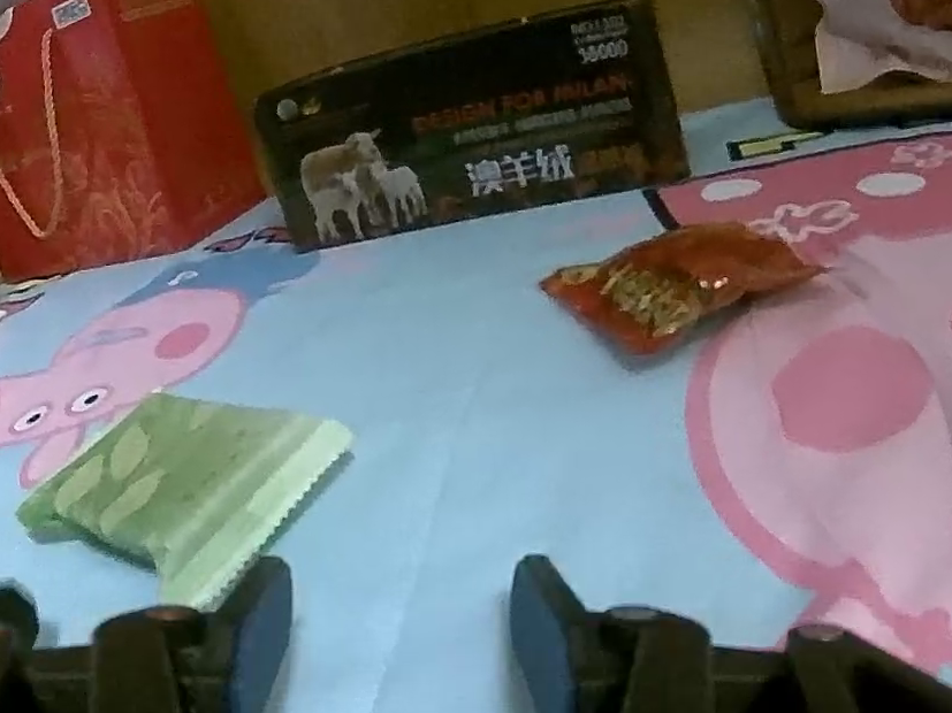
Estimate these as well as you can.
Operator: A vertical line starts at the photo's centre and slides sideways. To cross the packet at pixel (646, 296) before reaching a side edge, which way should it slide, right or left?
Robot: right
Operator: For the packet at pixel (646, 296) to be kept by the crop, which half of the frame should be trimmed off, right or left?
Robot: left
